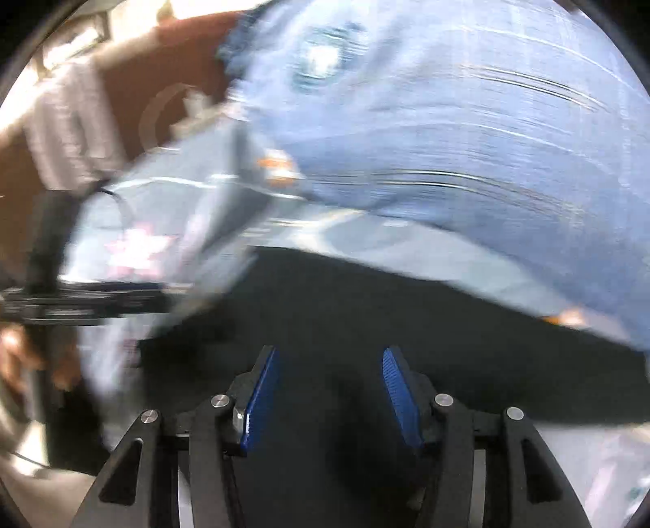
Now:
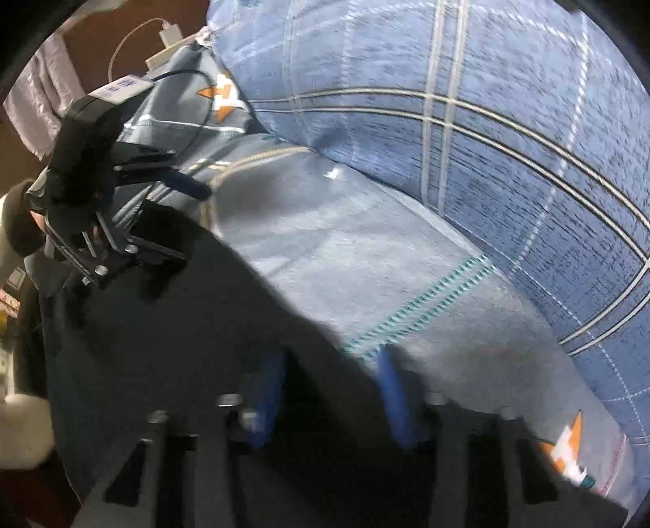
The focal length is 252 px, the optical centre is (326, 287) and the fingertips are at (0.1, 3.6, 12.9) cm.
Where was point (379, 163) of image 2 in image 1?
[434, 215]
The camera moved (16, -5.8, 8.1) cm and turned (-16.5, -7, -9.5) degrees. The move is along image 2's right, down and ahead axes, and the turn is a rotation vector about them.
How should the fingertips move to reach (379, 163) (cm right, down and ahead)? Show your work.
In image 1: (434, 215)
Lens distortion: too large to triangulate
Depth ≈ 18.0 cm
Right of the camera ≈ 4.2 cm
Down from the camera ≈ -9.9 cm
From the fingertips = (right, down, depth) − fingertips = (4.2, -9.9, 18.0) − (0.1, 3.6, 12.9) = (4.1, -13.5, 5.1) cm
Is that point where the fingertips would close? no
